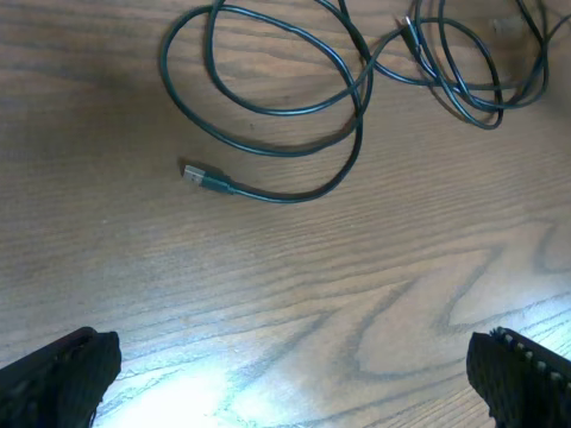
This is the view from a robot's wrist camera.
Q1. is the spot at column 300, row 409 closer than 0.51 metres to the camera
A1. Yes.

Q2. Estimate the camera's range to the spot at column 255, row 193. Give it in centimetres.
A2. About 27.2 centimetres.

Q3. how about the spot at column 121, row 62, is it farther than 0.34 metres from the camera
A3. No.

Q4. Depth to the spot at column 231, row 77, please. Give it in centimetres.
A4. The spot at column 231, row 77 sits about 27.7 centimetres away.

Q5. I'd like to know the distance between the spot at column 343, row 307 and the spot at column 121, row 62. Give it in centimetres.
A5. Just about 22.6 centimetres.

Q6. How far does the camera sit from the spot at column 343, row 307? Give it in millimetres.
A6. About 287 millimetres from the camera.

